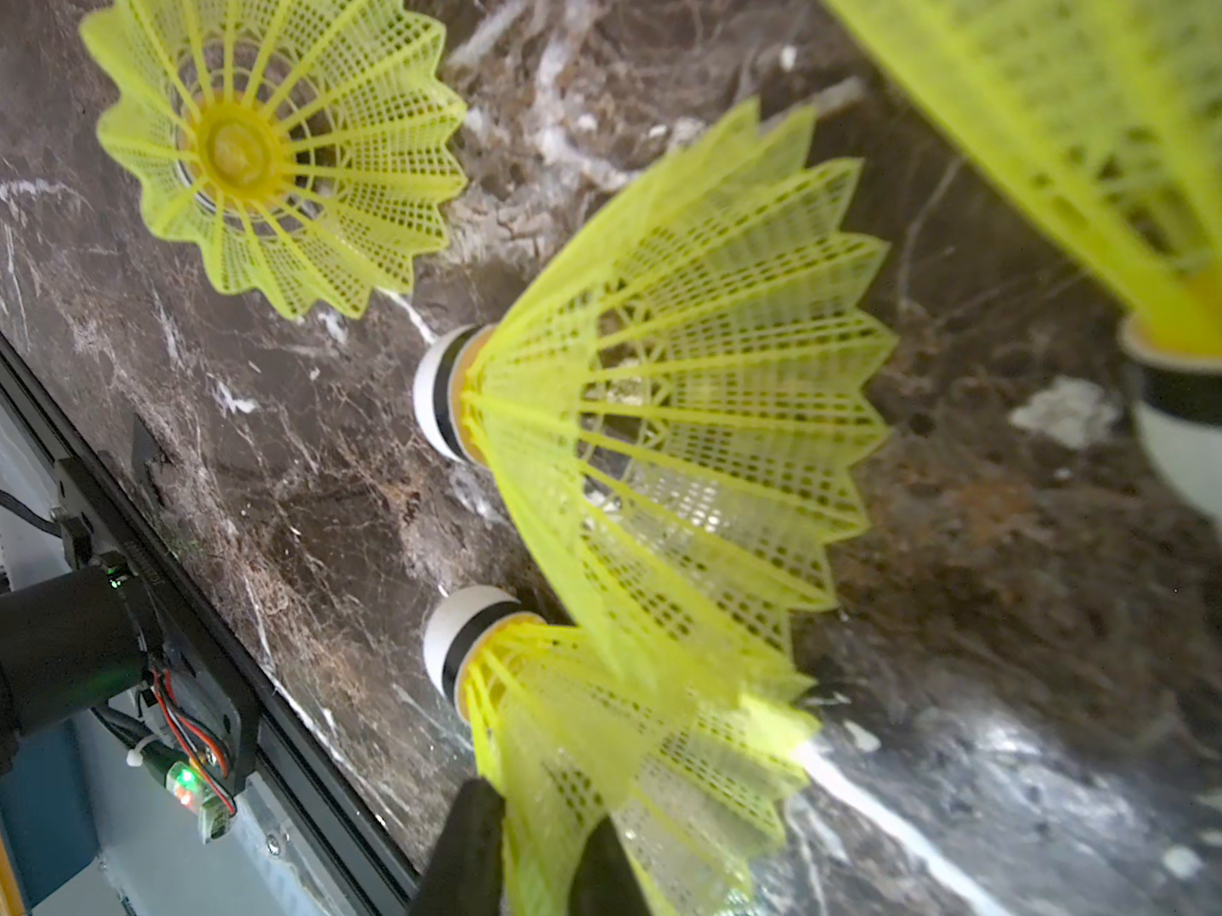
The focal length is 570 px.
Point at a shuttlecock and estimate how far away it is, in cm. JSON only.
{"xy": [284, 118], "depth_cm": 13.7}
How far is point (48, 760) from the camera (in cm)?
51.3
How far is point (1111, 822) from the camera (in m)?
0.082
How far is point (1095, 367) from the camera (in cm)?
7.2
